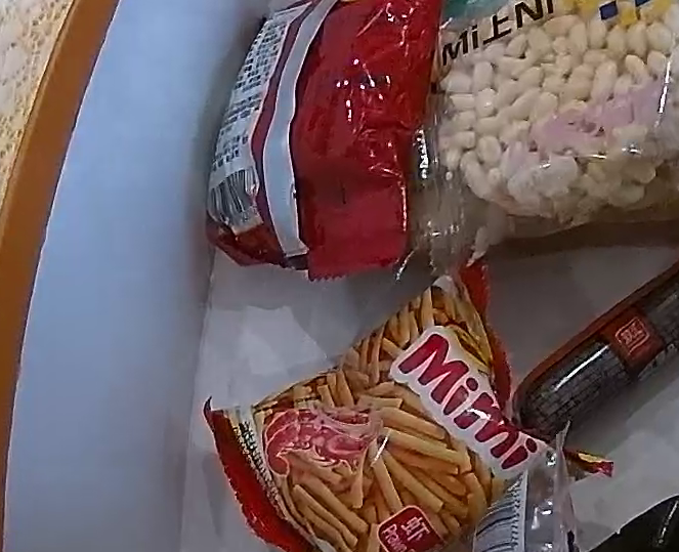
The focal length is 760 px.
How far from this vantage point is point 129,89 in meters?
0.200

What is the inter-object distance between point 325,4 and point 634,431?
0.559ft

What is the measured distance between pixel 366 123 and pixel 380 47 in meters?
0.027

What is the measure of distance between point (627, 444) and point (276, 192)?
0.130 meters

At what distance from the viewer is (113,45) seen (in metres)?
0.188

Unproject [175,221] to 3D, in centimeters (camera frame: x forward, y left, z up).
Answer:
(23.6, 5.2, 1.8)

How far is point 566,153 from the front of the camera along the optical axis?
181 mm

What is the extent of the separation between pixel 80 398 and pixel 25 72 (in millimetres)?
210

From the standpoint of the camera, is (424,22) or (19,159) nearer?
(19,159)

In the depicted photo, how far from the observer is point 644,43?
17.1 centimetres

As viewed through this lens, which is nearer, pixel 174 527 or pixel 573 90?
pixel 573 90

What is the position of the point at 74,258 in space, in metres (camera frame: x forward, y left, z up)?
(0.178, 0.064, 0.006)

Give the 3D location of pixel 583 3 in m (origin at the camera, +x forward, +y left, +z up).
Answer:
(0.187, -0.060, 0.074)

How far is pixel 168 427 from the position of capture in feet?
0.761

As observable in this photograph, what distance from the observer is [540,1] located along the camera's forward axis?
0.199 meters

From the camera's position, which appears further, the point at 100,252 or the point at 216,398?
the point at 216,398

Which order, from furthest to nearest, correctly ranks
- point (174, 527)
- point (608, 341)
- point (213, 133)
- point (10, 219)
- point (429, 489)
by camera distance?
point (213, 133), point (174, 527), point (608, 341), point (429, 489), point (10, 219)

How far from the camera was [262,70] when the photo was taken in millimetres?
244

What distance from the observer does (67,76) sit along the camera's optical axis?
0.170m

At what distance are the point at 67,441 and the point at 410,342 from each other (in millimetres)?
94

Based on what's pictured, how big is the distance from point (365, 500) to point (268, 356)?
7.7 centimetres

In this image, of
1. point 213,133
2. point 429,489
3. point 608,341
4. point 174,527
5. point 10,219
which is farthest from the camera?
point 213,133

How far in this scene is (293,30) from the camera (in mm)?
244
